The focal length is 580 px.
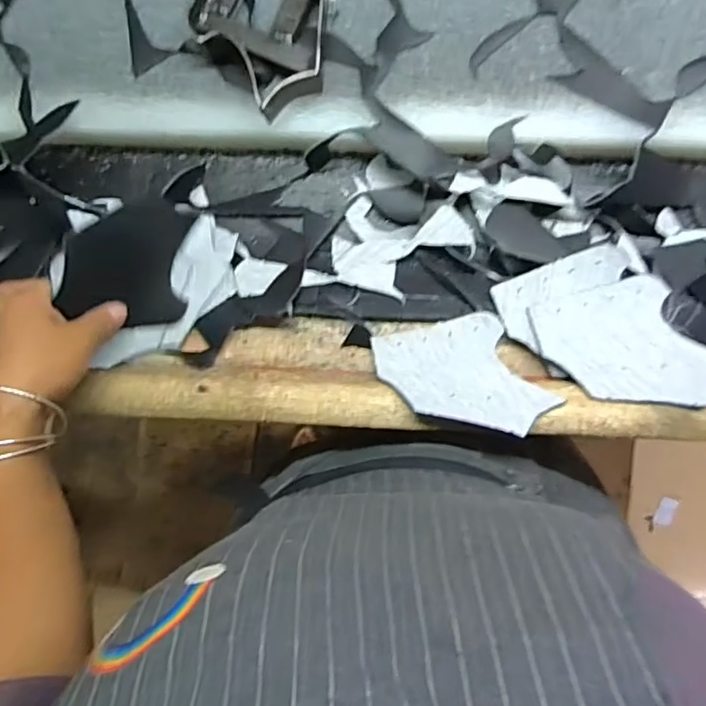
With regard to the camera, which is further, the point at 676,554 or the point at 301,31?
the point at 676,554

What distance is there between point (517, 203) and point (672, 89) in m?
0.138

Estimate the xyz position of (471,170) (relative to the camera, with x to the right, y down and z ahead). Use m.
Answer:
(0.094, -0.145, 0.461)

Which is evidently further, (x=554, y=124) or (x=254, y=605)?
(x=554, y=124)

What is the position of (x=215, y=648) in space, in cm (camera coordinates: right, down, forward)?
(-4.8, 10.3, 20.3)

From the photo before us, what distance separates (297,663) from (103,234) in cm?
35.5

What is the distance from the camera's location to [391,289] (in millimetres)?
469

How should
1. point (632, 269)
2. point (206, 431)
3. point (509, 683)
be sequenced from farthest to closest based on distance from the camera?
point (206, 431), point (632, 269), point (509, 683)

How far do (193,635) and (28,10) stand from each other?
0.531m

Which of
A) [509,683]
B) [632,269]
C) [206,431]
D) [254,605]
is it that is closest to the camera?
[509,683]

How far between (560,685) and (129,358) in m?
0.394

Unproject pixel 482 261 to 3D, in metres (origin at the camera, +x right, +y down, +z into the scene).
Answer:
(0.107, -0.076, 0.481)

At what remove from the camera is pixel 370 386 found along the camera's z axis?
441 mm

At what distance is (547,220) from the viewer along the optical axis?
1.545 ft

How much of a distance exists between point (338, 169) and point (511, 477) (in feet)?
0.943

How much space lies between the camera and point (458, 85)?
17.99 inches

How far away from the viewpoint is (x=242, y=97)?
471 mm

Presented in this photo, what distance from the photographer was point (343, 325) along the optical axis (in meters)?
0.475

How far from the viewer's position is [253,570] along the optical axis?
0.784 feet

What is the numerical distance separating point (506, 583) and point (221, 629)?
10.6 centimetres

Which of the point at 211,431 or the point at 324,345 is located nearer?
the point at 324,345

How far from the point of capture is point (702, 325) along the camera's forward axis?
1.438ft

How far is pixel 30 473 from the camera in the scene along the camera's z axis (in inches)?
13.87
